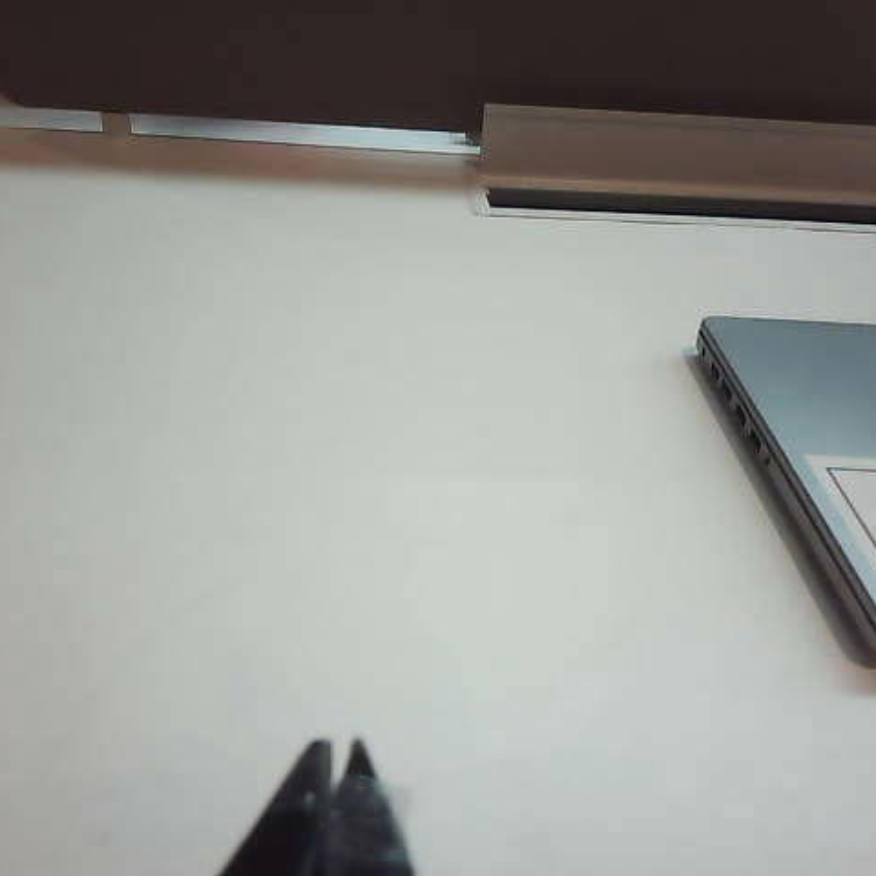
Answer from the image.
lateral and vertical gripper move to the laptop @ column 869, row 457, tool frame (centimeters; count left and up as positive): (-20, -10)
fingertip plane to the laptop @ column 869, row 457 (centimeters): 25
